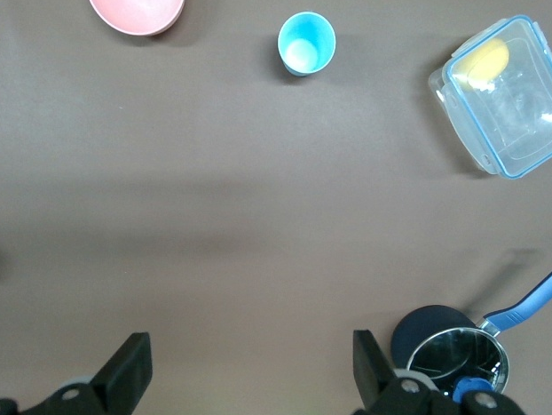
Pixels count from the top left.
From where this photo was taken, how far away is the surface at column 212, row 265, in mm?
That's 595 mm.
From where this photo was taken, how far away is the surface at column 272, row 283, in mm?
That's 604 mm.
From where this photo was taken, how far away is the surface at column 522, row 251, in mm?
That's 598 mm.
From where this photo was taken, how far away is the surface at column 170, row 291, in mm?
That's 603 mm.
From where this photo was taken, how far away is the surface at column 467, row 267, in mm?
That's 603 mm.
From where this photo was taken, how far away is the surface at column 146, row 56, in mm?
That's 527 mm.
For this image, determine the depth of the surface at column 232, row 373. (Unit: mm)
Roughly 639 mm.
